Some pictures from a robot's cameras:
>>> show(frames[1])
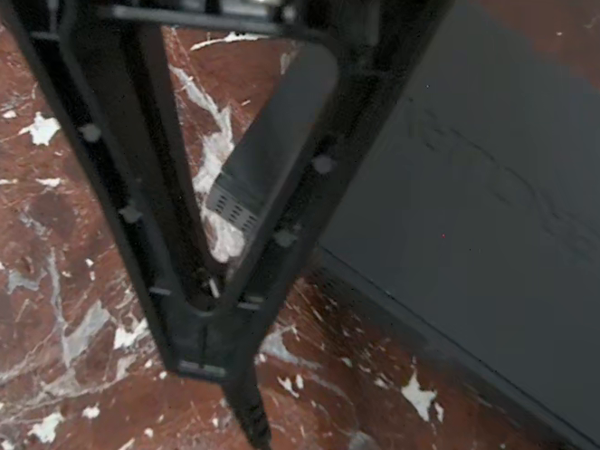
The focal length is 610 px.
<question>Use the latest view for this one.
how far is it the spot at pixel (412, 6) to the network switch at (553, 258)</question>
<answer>0.140 meters</answer>
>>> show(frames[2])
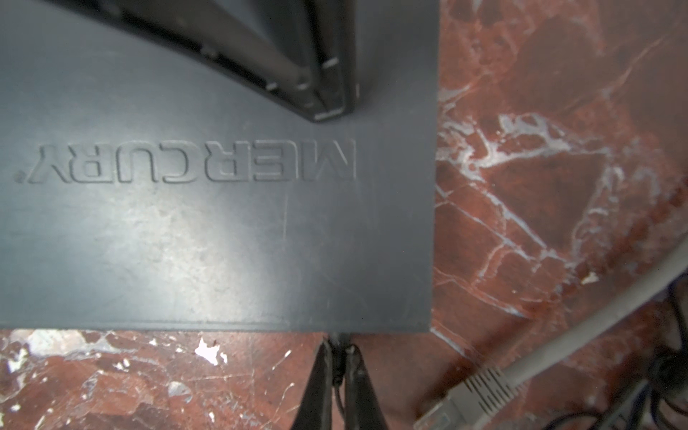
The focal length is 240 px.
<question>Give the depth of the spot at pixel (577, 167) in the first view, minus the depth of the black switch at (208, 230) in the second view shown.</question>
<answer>0.123 meters</answer>
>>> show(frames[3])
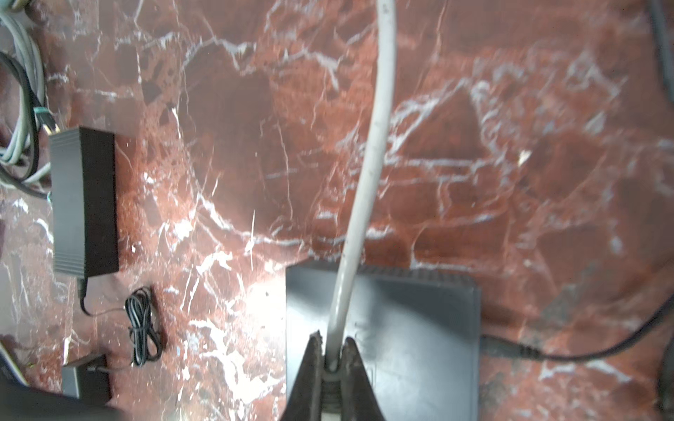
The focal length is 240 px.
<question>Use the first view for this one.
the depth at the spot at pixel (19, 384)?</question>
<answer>0.175 meters</answer>
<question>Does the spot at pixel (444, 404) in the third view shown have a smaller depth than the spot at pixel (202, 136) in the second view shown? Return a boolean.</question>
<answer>False</answer>
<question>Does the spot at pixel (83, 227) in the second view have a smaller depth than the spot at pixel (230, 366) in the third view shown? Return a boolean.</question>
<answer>True</answer>
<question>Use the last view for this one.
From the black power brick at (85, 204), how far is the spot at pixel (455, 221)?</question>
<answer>0.324 meters</answer>
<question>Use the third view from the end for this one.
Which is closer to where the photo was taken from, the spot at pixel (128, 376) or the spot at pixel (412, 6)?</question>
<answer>The spot at pixel (412, 6)</answer>
